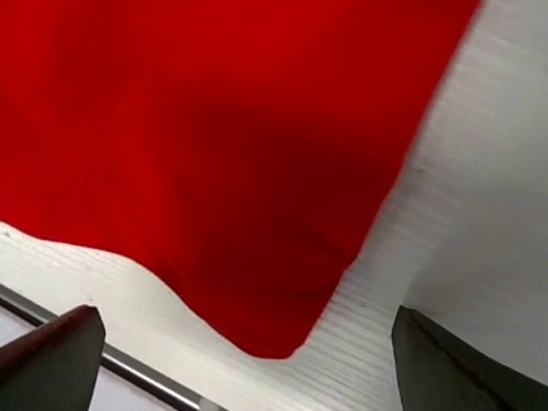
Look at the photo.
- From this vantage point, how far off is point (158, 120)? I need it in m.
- 0.140 meters
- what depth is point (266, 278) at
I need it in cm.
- 14.9 centimeters
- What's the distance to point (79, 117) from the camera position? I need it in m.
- 0.148 meters
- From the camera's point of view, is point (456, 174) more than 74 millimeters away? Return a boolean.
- true
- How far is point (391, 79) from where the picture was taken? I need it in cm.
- 11.0 centimeters
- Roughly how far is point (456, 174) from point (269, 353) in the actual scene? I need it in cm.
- 7.4 centimeters
